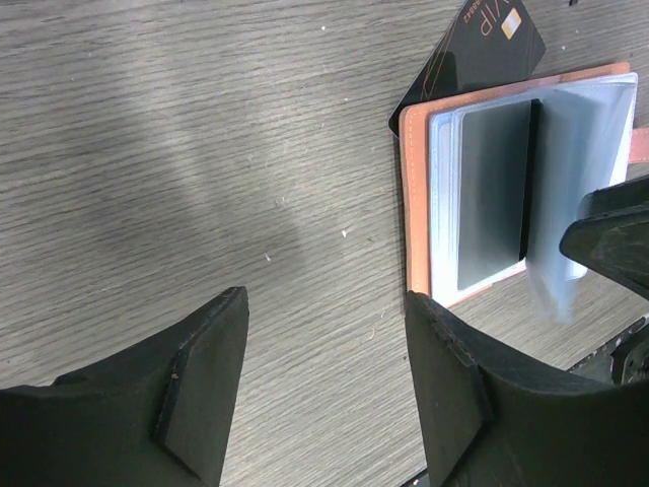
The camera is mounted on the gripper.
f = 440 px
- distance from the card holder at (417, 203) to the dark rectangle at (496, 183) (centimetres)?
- Around 4.8 centimetres.
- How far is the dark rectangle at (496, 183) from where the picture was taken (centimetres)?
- Around 21.0 centimetres.
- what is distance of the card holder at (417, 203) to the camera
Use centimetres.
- Around 19.1 centimetres.
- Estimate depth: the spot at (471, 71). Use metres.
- Around 0.191 metres.
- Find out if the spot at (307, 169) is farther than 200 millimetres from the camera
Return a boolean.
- False
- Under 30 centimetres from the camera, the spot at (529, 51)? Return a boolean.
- True
